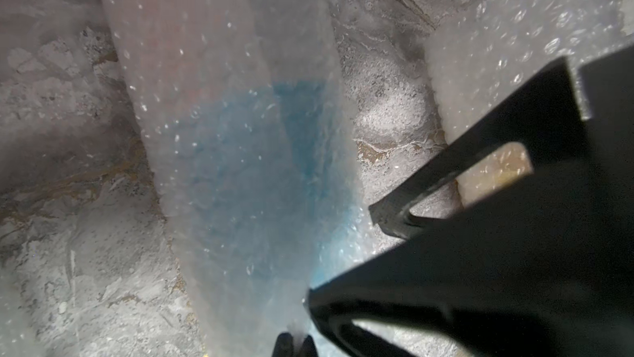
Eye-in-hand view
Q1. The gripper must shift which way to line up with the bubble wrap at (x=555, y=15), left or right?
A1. right

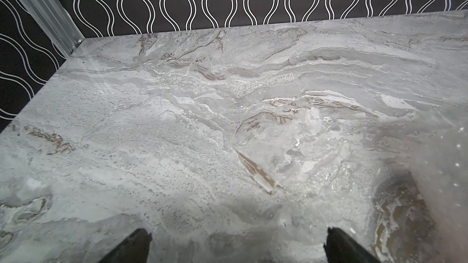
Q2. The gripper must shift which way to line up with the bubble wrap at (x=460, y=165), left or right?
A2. right

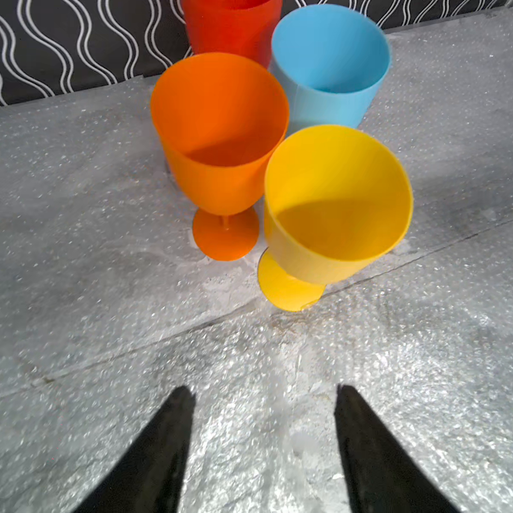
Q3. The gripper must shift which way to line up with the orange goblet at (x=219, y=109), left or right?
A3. left

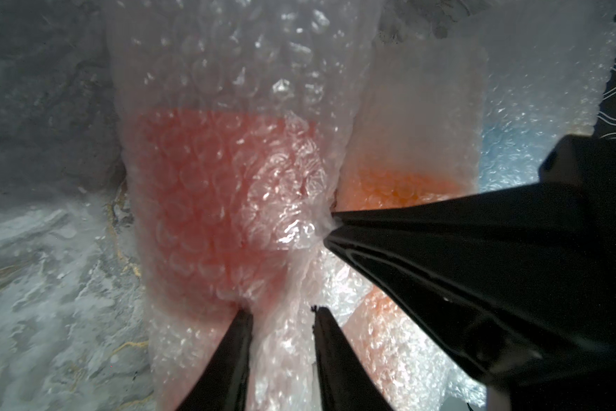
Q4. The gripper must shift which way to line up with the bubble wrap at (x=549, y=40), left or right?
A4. right

